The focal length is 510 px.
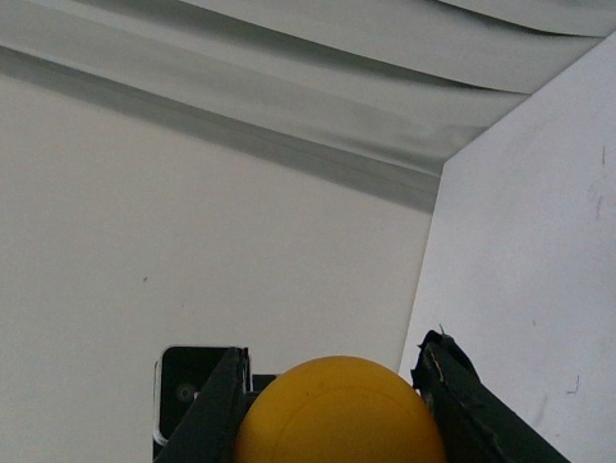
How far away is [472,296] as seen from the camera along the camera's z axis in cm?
65.9

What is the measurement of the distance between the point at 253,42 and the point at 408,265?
1.450 ft

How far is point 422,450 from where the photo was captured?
0.082 m

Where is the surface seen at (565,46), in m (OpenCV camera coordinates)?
(0.267, -0.192, 0.551)

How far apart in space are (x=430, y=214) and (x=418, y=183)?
0.057 m

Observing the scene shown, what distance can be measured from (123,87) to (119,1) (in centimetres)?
25.0

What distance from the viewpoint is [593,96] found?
527mm

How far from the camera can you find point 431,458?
82mm

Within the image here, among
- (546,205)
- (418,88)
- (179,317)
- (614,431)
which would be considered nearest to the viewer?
(614,431)

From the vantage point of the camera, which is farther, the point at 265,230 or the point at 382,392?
the point at 265,230

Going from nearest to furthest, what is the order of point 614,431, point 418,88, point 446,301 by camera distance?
point 614,431 → point 418,88 → point 446,301

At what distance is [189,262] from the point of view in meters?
0.795

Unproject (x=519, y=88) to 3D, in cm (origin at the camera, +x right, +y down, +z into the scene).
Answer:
(25.4, -17.2, 63.5)

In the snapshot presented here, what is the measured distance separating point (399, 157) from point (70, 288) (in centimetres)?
57.8

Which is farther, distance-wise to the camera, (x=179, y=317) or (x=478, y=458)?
(x=179, y=317)

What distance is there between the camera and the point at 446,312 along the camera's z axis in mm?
716

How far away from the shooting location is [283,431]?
0.260ft

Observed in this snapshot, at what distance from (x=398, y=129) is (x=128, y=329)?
51.6 cm

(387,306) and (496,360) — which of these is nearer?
(496,360)

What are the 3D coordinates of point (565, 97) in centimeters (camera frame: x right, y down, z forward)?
(28.0, -14.6, 57.6)

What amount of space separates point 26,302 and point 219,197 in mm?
338

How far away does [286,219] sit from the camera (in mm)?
840

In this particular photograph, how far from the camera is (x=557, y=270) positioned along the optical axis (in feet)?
1.666
